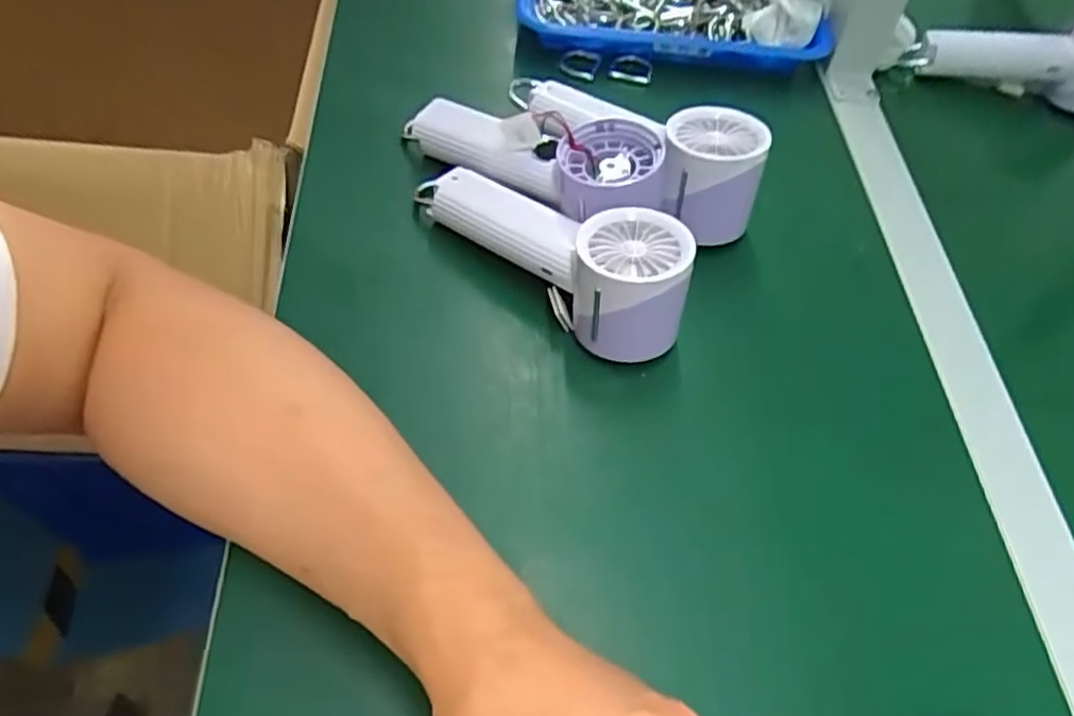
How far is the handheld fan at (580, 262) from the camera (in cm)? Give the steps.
Endpoints: (414, 200), (694, 262)
True size ~ 16.9 cm
Size in the image = sqrt((694 - 414)**2 + (262 - 200)**2) = 287 px
Focal length ~ 690 px
Distance = focal length * true size / size in the image = 690 * 16.9 / 287 = 40.6 cm
